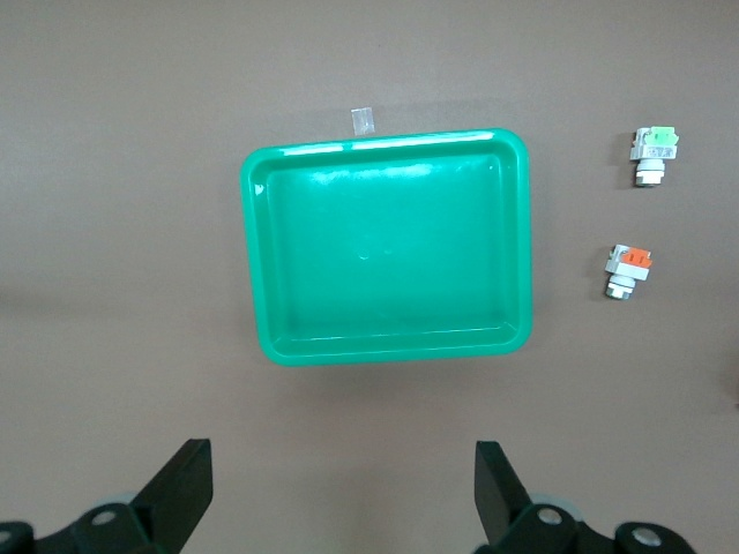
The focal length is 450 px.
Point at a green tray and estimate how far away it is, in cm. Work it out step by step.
Location: (387, 245)
Edges: (249, 256), (530, 240)
Apparent span = sqrt((530 - 249)**2 + (256 - 240)**2) = 281 px
True span ~ 33.5 cm
Depth = focal length * true span / apparent span = 450 * 33.5 / 281 = 53.6 cm
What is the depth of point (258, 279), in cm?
54.0
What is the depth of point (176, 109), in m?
0.556
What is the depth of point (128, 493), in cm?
63.5
